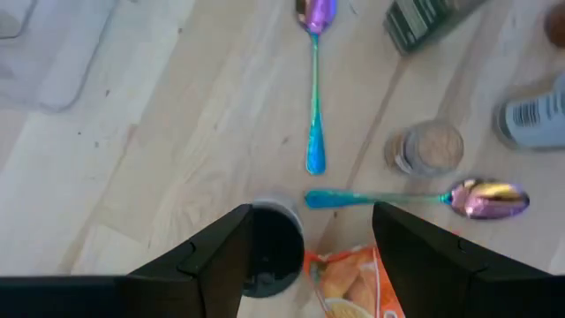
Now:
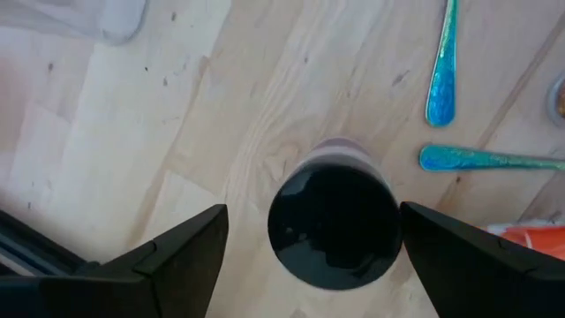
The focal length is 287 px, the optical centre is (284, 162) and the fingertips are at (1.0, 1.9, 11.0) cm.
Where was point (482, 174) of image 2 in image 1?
[351, 208]
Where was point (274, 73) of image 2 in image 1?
[191, 138]
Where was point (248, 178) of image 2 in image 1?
[170, 224]
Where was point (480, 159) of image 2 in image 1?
[348, 197]
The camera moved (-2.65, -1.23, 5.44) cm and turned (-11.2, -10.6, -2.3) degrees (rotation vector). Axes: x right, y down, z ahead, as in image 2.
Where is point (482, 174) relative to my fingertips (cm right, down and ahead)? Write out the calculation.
Match in image 1: (351, 208)
Lens distortion: small
Without the rotation = (351, 208) rotated by (11.2, 10.6, 2.3) degrees = (408, 156)
Parallax in x = 408 - 482 = -74 px
Pixels from centre = 408 - 284 = 124 px
Depth = (focal length * move right - pixels from centre * move ahead) / parallax = (287 * (-2.65) - 124 * 5.44) / (-74) = (-760.55 - 674.56) / (-74) = -1435.11 / (-74) = 19.4 cm
Right of the camera ≈ 13.5 cm
Down from the camera ≈ 0.9 cm
Offset = (right, down, depth) - fingertips = (13.5, 0.9, 19.4) - (1.0, 1.9, 11.0) = (12.5, -1.0, 8.4) cm
Between the fingers? no
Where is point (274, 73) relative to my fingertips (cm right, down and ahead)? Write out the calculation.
Match in image 1: (191, 138)
Lens distortion: small
Without the rotation = (191, 138) rotated by (11.2, 10.6, 2.3) degrees = (247, 79)
Parallax in x = 247 - 274 = -27 px
Pixels from centre = 247 - 284 = -37 px
Depth = (focal length * move right - pixels from centre * move ahead) / parallax = (287 * (-2.65) - (-37) * 5.44) / (-27) = (-760.55 - (-201.28)) / (-27) = -559.27 / (-27) = 20.7 cm
Right of the camera = (x - centre x) * depth / focal length = (274 - 284) * 20.7 / 287 = -0.7 cm
Down from the camera = (y - centre y) * depth / focal length = (73 - 162) * 20.7 / 287 = -6.4 cm
Offset = (right, down, depth) - fingertips = (-0.7, -6.4, 20.7) - (1.0, 1.9, 11.0) = (-1.7, -8.3, 9.7) cm
Between the fingers? no
